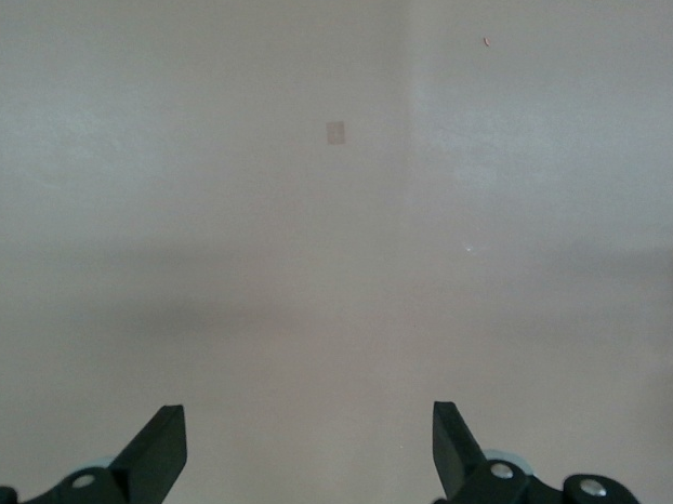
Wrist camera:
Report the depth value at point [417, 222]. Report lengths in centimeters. 58.4
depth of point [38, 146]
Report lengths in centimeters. 55.7
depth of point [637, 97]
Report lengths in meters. 0.561
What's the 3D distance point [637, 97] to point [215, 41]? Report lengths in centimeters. 56.6
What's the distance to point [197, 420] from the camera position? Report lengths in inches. 24.4
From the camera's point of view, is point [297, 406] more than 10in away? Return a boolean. true
